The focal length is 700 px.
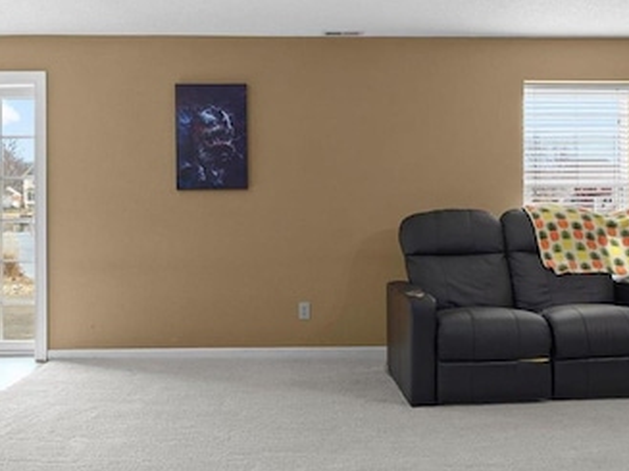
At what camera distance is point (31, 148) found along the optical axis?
5333mm

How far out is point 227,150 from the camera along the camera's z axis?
5134mm

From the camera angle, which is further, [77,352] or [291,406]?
[77,352]

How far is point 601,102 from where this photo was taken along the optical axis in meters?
5.27

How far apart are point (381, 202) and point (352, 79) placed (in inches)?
37.1

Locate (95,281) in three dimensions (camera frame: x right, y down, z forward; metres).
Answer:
(-1.60, 0.33, 5.18)

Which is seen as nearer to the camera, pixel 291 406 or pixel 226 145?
pixel 291 406

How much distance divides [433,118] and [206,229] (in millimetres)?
1879

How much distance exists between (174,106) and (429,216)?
80.2 inches

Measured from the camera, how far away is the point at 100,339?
5204mm

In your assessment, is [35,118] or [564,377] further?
[35,118]

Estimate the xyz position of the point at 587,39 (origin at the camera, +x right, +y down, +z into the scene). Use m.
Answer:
(2.05, -1.47, 5.12)

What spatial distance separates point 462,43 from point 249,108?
1.66 m

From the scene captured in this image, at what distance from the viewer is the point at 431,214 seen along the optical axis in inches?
188

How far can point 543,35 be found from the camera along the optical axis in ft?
16.4

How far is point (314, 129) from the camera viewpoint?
517 centimetres

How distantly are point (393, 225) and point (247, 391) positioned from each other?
1.67 m

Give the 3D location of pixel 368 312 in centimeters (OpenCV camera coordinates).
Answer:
(41, 57, 523)

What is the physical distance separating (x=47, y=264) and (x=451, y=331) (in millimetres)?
2981

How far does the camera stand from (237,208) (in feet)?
17.0

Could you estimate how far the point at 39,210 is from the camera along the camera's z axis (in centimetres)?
513
